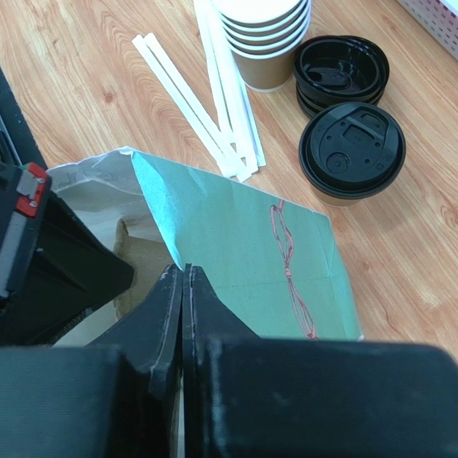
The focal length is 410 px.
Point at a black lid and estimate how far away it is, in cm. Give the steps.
Pixel: (353, 138)
Opposite edges: (299, 150), (405, 150)
Span in pixels = 405 - 299 = 106 px
Actual span ~ 8.8 cm
Distance from the camera = focal length * actual span / span in pixels = 410 * 8.8 / 106 = 34.0 cm
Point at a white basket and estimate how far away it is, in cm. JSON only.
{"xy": [446, 21], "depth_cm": 39.9}
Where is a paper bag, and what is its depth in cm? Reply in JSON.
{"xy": [189, 221], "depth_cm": 16.3}
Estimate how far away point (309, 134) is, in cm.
37.4
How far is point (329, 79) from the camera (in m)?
0.416
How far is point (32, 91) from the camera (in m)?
0.571
